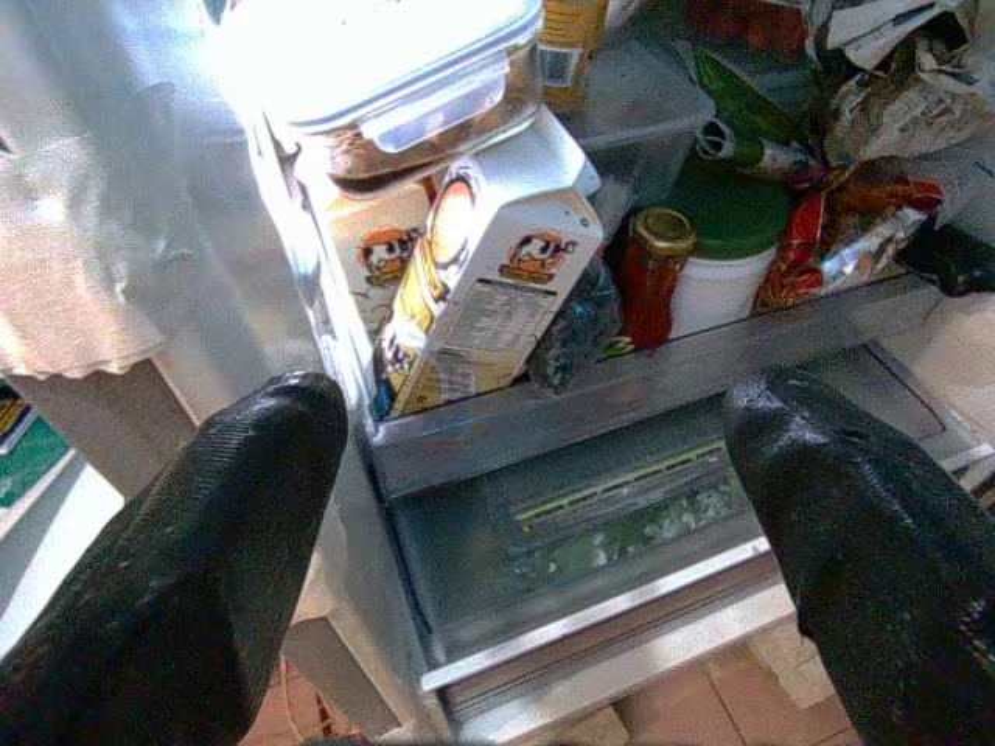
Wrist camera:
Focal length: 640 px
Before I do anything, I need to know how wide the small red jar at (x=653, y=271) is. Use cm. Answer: Around 3.5 centimeters, I'd say.
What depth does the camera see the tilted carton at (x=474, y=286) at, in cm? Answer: The camera is 33.3 centimeters from the tilted carton at (x=474, y=286).
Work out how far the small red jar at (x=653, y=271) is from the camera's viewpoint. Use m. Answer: Maybe 0.391 meters.
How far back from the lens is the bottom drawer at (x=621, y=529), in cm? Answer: Around 48.1 centimeters.
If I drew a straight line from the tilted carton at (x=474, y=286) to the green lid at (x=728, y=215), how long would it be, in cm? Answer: About 18.7 centimeters apart.
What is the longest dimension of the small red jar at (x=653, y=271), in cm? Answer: Around 9.5 centimeters long.
